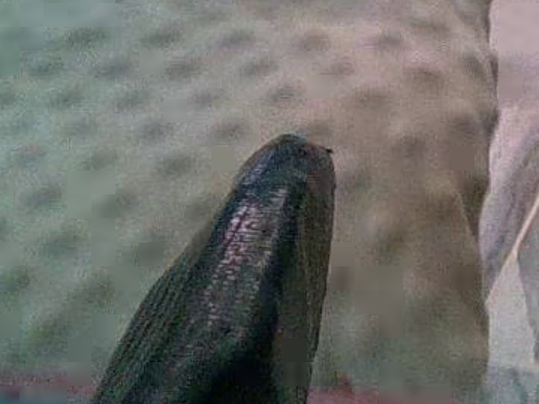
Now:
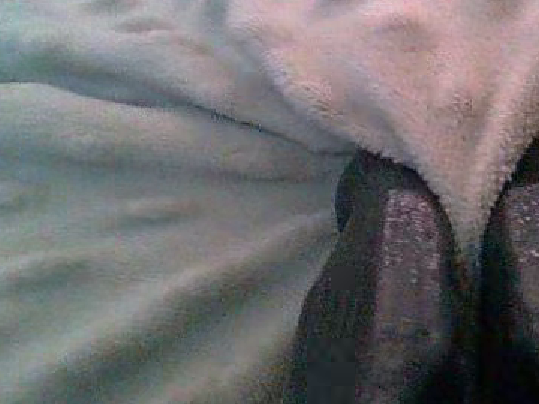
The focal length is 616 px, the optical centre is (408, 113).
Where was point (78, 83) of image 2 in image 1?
out of view
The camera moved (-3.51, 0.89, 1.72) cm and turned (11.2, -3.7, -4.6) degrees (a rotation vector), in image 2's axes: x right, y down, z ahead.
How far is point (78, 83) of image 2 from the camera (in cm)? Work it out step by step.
Match in image 1: out of view, so can't triangulate
Estimated depth ≈ 11.6 cm
